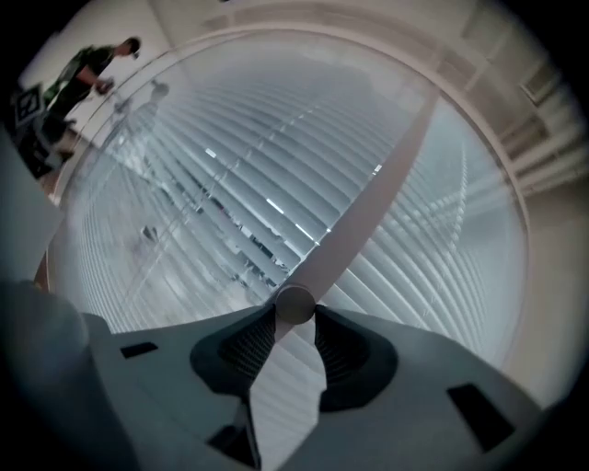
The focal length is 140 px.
The spot at (225, 175) appears at a camera distance of 16.2cm.
Out of the spot at (405, 272) and the spot at (333, 114), closest to the camera is the spot at (405, 272).
Measured point to point, the spot at (225, 175) and the spot at (352, 235) are 16.8cm apart.
The camera sees the spot at (311, 134) at a depth of 17.8cm.
In this photo, of the spot at (282, 241) and the spot at (347, 234), the more distant one is the spot at (282, 241).
From the viewpoint of this photo, the spot at (352, 235) is 12.4cm away.
A straight line from the spot at (282, 241) to the spot at (311, 134) would be 16.3cm long.
